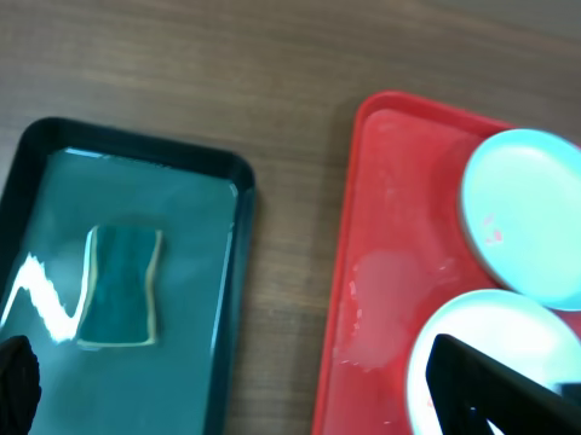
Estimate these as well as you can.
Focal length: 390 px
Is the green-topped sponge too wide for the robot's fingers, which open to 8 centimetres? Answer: no
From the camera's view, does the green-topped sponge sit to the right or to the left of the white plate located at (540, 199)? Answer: left
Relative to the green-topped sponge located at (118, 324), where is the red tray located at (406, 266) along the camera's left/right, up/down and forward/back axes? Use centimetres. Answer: 24.2 to the right, 3.2 up, 7.9 forward
